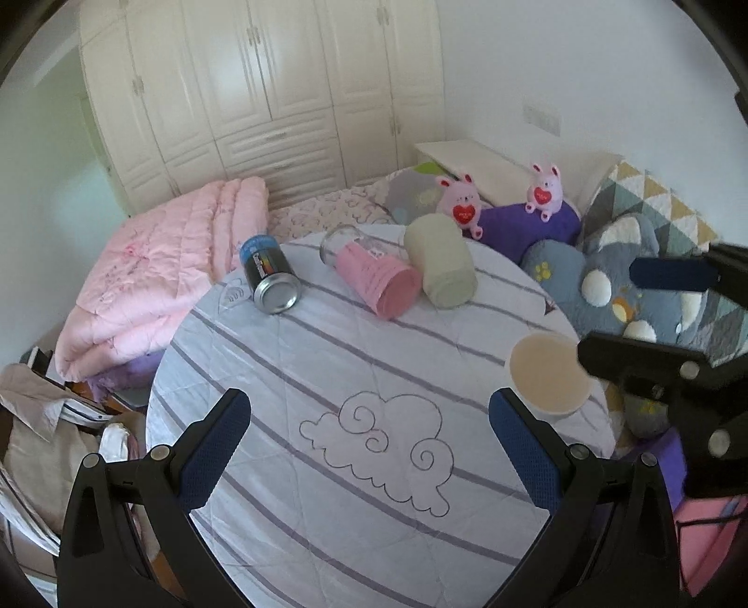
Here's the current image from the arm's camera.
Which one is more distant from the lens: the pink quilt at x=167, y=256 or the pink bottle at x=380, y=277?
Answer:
The pink quilt, it's more distant.
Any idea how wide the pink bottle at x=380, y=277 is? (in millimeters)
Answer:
61 mm
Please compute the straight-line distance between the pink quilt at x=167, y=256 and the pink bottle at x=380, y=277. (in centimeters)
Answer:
Roughly 89.7 cm in a straight line.
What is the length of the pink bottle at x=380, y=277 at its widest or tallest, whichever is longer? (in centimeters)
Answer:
I'd put the pink bottle at x=380, y=277 at 13.7 cm.
